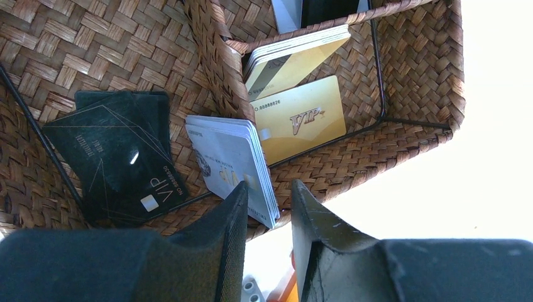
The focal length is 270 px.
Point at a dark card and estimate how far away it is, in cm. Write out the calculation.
Location: (112, 151)
Endpoints: (88, 105), (145, 221)
Apparent size = √((145 - 88)² + (221 - 105)²) = 129 px
True size ≈ 9.0 cm
Depth = focal length · true size / apparent size = 270 · 9.0 / 129 = 18.8 cm
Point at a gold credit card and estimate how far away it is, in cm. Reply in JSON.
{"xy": [298, 114], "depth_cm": 23.1}
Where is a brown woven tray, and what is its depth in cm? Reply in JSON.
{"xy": [80, 44], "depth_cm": 16.5}
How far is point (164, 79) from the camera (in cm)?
18.9
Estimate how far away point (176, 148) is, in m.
0.204
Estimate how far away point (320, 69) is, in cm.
23.1
